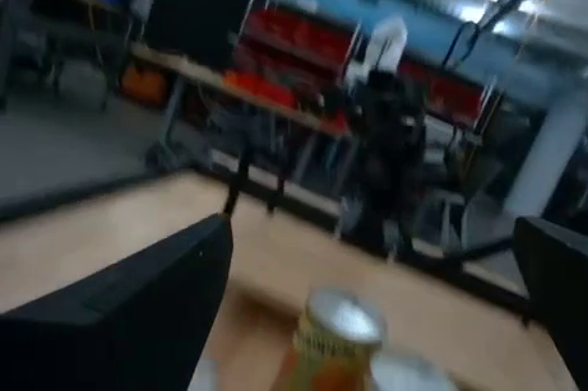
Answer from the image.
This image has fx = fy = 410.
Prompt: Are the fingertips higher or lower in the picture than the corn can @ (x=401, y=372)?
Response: The fingertips are higher in the picture.

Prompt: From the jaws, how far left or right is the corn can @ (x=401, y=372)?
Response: Measured sideways from the fingers, the position of the corn can @ (x=401, y=372) is 3.0 centimetres to the right.

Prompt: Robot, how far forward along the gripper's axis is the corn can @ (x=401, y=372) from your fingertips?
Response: Measured along the approach axis, the fingertips are short of the corn can @ (x=401, y=372) by 12.7 centimetres.

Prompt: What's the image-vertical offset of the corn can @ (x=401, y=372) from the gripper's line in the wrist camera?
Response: Viewed through the wrist-mounted camera, the corn can @ (x=401, y=372) is displaced vertically from the gripper's boresight by 18.1 centimetres down.

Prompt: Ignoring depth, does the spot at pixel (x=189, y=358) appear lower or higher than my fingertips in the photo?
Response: The spot at pixel (x=189, y=358) is lower in the photo.

